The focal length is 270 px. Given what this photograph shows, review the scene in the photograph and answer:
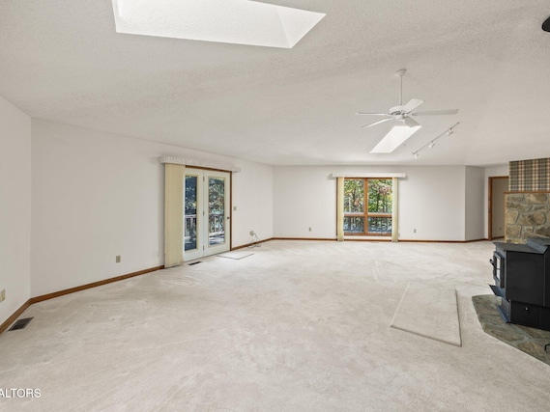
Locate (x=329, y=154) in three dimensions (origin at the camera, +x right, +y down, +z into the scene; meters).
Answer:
(1.32, -1.26, 6.81)

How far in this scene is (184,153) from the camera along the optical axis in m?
5.49

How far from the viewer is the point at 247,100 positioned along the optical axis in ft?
10.7

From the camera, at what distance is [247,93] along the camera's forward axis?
3017 millimetres

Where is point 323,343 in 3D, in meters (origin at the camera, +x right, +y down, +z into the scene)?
(0.43, 1.26, 2.51)

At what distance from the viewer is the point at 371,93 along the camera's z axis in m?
3.21

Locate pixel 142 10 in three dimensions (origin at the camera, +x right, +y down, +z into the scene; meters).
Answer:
(-0.87, -1.28, 1.75)

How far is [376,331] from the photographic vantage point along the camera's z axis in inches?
109

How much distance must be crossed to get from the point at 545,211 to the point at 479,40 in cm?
345

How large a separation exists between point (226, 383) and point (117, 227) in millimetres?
3378

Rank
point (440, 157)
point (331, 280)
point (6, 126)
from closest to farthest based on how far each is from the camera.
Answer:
point (6, 126)
point (331, 280)
point (440, 157)

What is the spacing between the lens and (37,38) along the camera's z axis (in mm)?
1748

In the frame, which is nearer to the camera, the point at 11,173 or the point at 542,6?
the point at 542,6

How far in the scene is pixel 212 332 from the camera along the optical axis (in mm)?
2681

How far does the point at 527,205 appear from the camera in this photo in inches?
173

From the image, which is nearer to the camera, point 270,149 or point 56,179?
point 56,179

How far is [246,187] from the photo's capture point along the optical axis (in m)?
7.48

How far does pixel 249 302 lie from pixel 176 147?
3.42 meters

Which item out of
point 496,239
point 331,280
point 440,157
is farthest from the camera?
point 496,239

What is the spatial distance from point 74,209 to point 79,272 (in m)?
0.91

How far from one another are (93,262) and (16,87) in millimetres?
2514

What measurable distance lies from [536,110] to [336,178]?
508 cm

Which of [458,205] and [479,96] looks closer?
[479,96]
